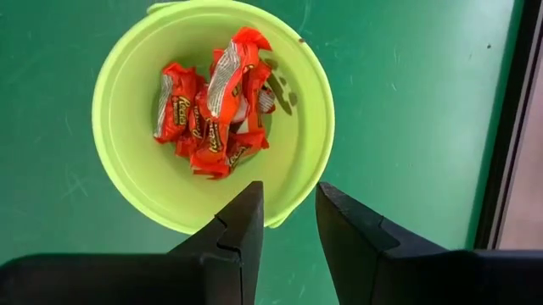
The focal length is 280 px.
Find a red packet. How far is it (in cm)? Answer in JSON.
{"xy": [180, 80], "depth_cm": 22.4}
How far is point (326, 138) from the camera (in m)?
0.19
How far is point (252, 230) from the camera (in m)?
0.07
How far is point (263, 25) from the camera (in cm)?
17.4
